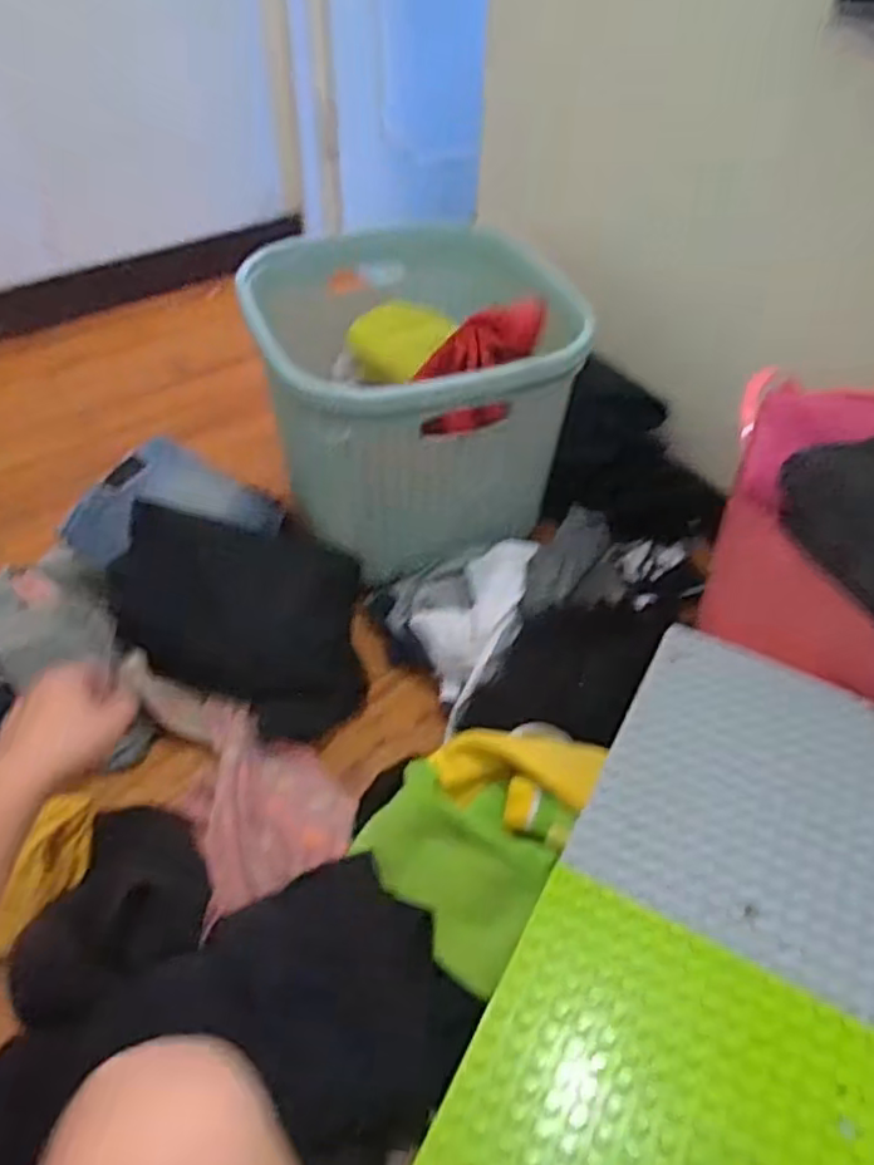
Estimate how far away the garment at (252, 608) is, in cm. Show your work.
Edge pixels: (105, 589), (363, 589)
Real span ≈ 33.0 cm
Apparent span = 363 − 105 = 258 px
Focal length ≈ 770 px
Distance from the camera = focal length × real span / apparent span = 770 × 33.0 / 258 = 98.5 cm
